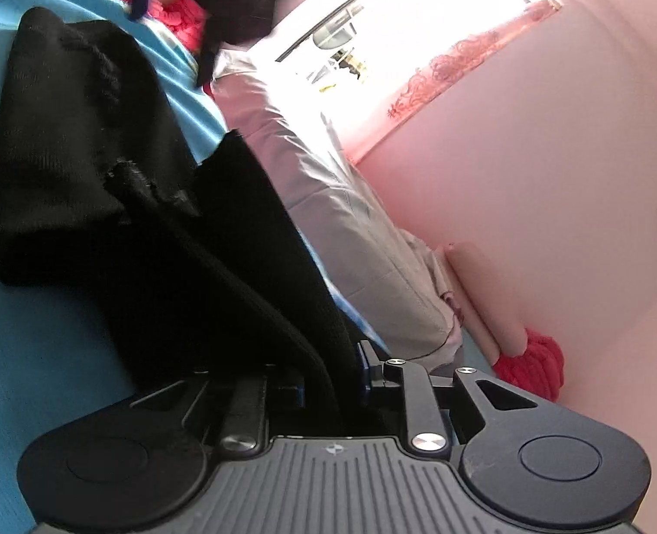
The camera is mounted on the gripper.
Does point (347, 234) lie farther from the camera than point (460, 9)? no
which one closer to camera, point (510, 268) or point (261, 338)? point (261, 338)
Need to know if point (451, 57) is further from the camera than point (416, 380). yes
